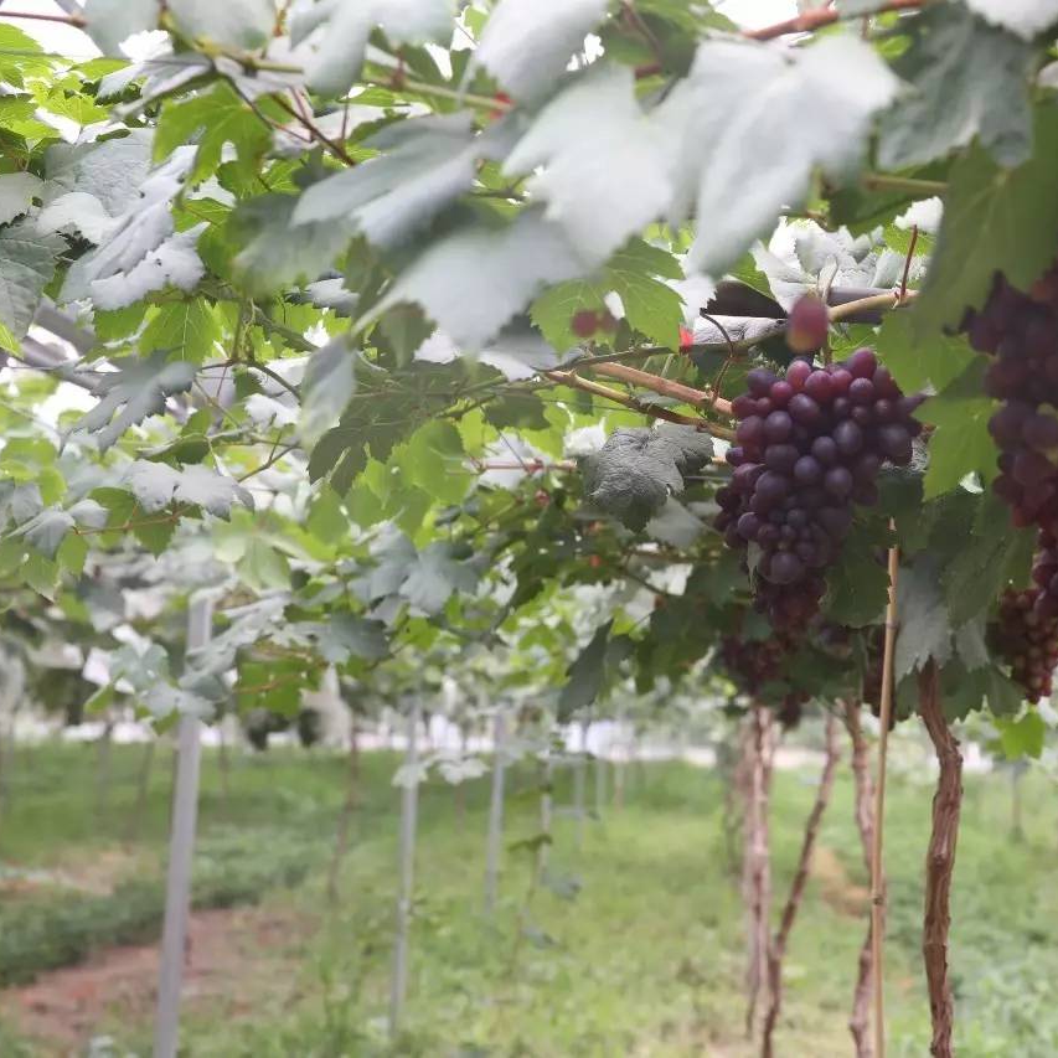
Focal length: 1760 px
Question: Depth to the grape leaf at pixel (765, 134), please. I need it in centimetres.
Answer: ~80.9 centimetres

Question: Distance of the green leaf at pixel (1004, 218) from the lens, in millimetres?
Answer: ~891 millimetres

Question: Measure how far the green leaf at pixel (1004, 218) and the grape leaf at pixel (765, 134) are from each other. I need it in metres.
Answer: ~0.147 metres

